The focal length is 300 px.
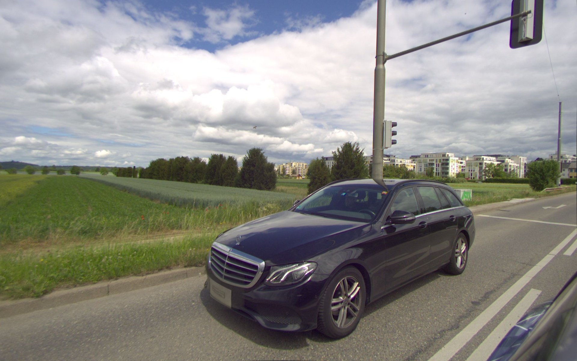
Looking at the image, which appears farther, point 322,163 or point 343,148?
point 322,163

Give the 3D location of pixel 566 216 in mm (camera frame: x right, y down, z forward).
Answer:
(11364, 1538, 12030)

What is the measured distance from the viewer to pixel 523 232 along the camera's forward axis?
824cm

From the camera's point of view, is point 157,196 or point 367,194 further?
point 157,196

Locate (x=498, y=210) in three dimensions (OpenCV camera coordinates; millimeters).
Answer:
(9732, 1457, 13602)

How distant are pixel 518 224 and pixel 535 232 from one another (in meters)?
1.40

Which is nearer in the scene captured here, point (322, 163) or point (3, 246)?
point (3, 246)

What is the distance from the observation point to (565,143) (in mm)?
36322

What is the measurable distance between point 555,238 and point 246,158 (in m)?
34.3

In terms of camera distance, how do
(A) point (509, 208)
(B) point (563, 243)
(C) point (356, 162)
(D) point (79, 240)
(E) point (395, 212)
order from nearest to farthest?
1. (E) point (395, 212)
2. (B) point (563, 243)
3. (D) point (79, 240)
4. (A) point (509, 208)
5. (C) point (356, 162)

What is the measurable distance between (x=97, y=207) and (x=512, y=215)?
852 inches

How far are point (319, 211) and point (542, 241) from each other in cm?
609

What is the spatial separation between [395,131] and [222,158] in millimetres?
41334

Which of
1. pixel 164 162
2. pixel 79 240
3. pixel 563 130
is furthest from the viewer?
pixel 164 162

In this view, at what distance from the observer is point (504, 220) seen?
10.5 metres

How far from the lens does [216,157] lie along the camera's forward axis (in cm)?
4971

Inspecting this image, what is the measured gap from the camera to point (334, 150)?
27.1 m

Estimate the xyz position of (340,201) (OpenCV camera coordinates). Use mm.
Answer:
(977, 411, 5187)

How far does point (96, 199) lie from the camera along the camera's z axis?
2316 cm

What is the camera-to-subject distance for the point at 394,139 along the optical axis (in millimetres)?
9842

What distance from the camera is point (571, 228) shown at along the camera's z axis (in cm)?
915

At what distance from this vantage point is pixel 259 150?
1546 inches

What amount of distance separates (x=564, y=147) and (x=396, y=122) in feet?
133
